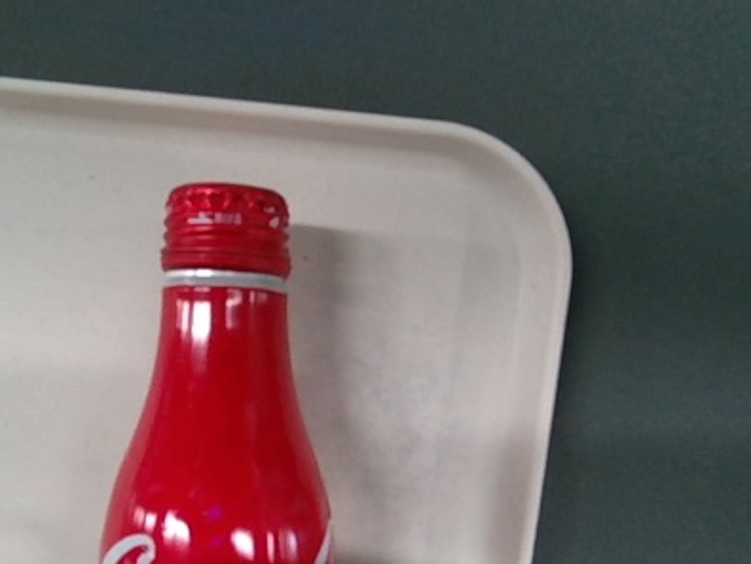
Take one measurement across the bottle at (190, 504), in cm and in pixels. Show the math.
Physical size ~ 4.3 cm
Edges: (110, 504), (327, 504)
Size in the image = 327 - 110 = 217 px
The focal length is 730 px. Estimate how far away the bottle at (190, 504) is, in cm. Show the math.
Depth = focal length * physical size / size in the image = 730 * 4.3 / 217 = 14.5 cm
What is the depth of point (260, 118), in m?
0.183
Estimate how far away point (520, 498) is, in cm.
18.5
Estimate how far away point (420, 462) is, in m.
0.187
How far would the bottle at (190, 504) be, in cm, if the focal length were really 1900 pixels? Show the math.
Depth = focal length * physical size / size in the image = 1900 * 4.3 / 217 = 37.6 cm
